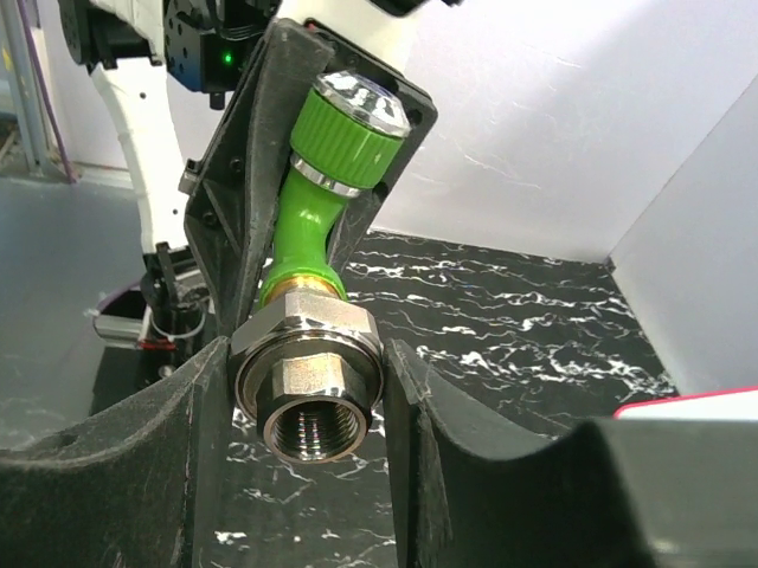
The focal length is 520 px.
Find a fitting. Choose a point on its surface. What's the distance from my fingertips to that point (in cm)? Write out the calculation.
Where the fingertips would meet: at (308, 350), depth ≈ 14.9 cm
Fitting: at (304, 346), depth ≈ 12.3 cm
Forward = object depth - fingertip depth = 12.3 - 14.9 = -2.6 cm
Right of the fingertips ≈ 0.0 cm
Down from the fingertips ≈ -0.4 cm
Total distance = √(forward² + right² + down²) = √((-2.6)² + 0.0² + (-0.4)²) = 2.6 cm
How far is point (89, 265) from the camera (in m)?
0.69
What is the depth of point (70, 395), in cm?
56.0
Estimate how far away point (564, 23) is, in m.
0.69
